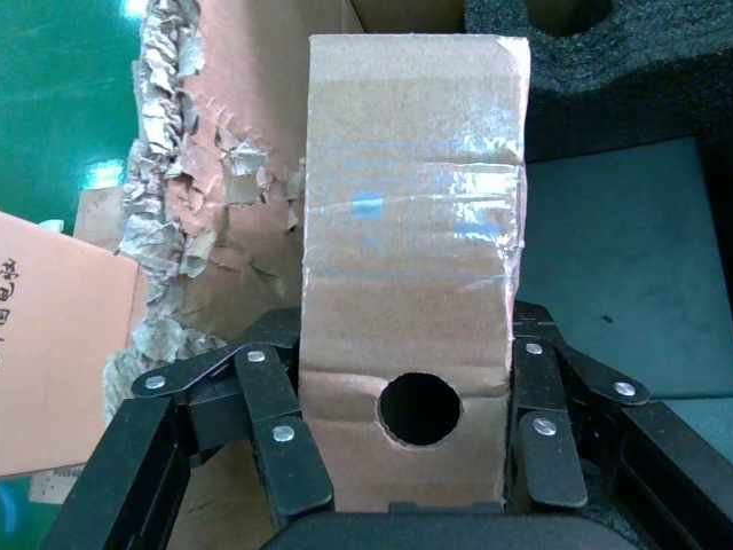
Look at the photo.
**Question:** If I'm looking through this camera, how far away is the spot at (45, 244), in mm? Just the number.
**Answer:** 952

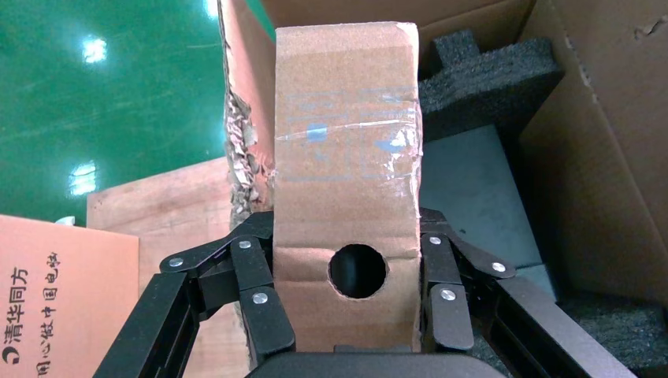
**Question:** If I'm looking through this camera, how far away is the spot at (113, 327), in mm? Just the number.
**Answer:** 942

